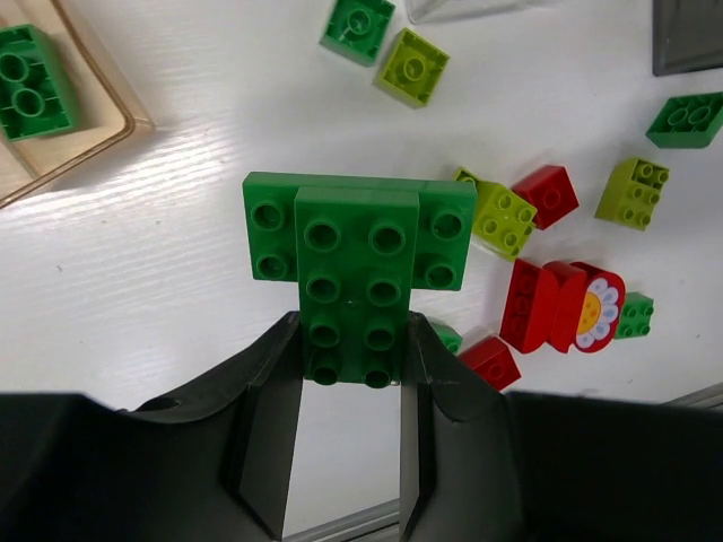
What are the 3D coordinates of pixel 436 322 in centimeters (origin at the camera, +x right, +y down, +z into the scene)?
(5.5, 3.5, 32.7)

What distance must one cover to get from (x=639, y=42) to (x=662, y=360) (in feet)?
0.873

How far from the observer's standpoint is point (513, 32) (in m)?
0.282

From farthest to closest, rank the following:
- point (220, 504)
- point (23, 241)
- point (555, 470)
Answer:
point (23, 241)
point (220, 504)
point (555, 470)

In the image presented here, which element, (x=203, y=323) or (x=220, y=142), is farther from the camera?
(x=203, y=323)

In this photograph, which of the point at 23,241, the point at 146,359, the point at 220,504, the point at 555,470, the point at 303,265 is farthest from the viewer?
the point at 146,359

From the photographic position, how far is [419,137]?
28.6 centimetres

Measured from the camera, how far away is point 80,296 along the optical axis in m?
0.264

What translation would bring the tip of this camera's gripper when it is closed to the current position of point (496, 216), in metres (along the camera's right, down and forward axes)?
(0.083, -0.050, 0.102)

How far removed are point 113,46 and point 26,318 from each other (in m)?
0.164

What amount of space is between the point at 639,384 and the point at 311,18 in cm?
39.8

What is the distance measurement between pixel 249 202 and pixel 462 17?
0.225m

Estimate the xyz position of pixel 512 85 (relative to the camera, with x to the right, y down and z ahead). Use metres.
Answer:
(0.100, -0.126, 0.291)

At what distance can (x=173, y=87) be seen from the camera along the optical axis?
246 millimetres

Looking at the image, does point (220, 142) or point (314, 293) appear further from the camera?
point (220, 142)

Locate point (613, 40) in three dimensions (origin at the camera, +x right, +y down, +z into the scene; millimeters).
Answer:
(172, -161, 300)

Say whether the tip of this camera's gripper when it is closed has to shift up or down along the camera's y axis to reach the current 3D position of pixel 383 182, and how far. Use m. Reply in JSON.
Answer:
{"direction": "up", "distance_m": 0.042}

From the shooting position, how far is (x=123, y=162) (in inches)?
9.83

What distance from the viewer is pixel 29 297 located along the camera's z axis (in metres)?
0.257

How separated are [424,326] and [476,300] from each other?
0.707 feet

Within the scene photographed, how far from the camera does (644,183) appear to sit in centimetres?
32.0

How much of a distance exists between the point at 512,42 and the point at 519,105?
39 millimetres

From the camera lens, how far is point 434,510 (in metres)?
0.066

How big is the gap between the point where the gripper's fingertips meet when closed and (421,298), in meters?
0.176

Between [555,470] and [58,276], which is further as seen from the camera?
[58,276]

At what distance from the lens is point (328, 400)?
32.4cm

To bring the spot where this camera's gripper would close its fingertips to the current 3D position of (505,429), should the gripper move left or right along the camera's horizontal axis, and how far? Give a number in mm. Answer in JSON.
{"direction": "right", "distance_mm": 17}
